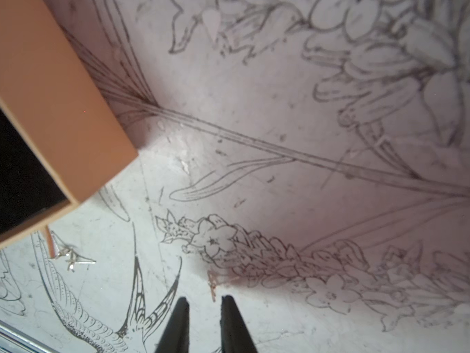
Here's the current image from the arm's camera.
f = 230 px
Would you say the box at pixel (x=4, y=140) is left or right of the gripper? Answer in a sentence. The side of the gripper that the box at pixel (x=4, y=140) is on is the left.
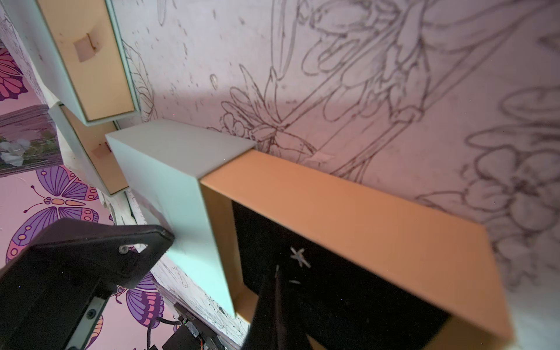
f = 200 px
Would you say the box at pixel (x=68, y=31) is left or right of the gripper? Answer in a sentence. The side of the gripper that the box at pixel (x=68, y=31) is on is the left.
